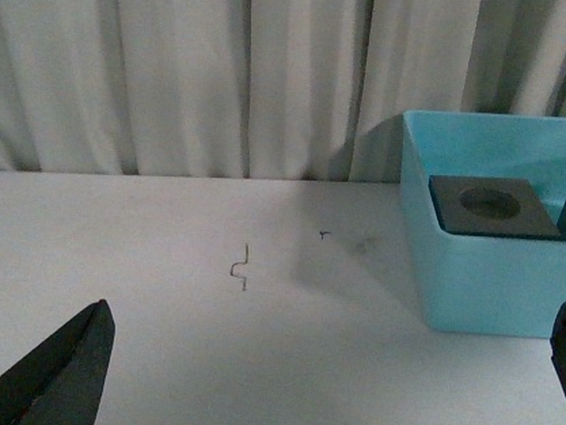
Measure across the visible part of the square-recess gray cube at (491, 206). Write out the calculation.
Actual size ≈ 9.3 cm
Opposite edges: (435, 204), (545, 209)
Size in the image = √((545 − 435)² + (209 − 204)²) = 110 px
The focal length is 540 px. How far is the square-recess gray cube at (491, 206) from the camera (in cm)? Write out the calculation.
Depth = focal length × actual size / size in the image = 540 × 9.3 / 110 = 45.7 cm
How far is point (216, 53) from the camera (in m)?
0.57
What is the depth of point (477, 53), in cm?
57.1
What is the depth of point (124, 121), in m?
0.63
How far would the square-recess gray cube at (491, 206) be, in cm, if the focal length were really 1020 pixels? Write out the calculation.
Depth = focal length × actual size / size in the image = 1020 × 9.3 / 110 = 86.2 cm
